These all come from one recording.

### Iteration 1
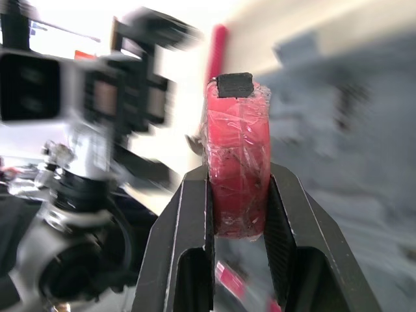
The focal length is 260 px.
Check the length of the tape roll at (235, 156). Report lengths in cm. 5.2

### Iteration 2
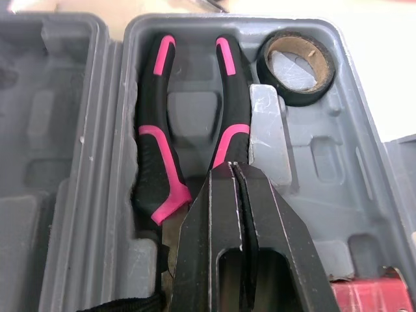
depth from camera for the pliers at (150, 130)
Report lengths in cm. 11.1
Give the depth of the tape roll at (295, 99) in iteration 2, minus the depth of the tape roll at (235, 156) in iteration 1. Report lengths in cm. 6.0
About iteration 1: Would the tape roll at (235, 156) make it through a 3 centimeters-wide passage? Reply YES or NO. YES.
